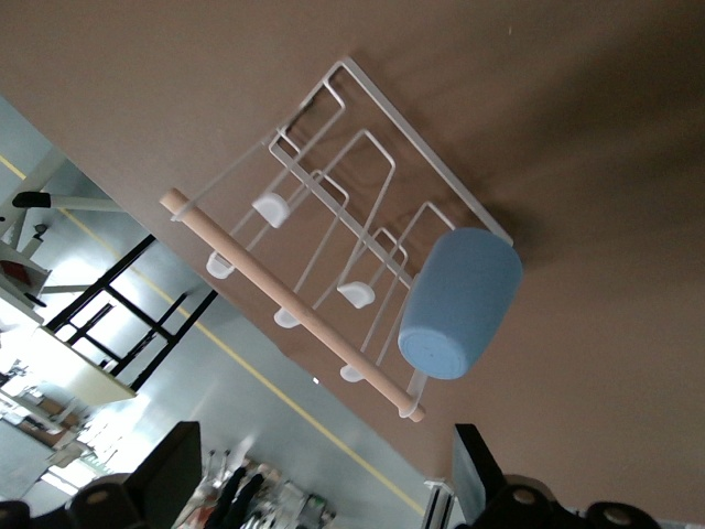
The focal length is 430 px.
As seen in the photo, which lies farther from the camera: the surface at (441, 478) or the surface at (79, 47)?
The surface at (441, 478).
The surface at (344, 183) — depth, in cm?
About 43 cm.
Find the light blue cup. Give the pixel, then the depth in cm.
(459, 303), 29 cm
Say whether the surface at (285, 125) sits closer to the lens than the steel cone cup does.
I don't see any steel cone cup in this image.
